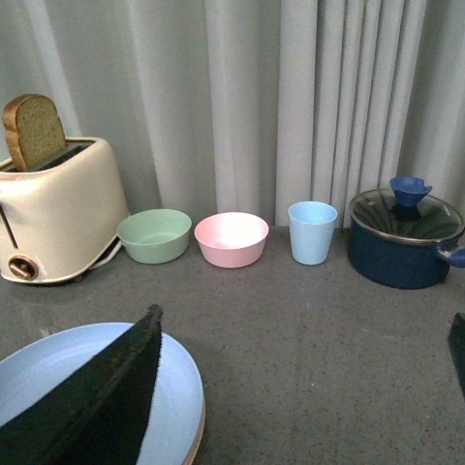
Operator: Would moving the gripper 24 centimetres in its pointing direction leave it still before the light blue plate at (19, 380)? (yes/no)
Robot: No
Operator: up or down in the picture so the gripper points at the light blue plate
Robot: Down
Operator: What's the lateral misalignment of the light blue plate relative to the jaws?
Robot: Left: 26.5 centimetres
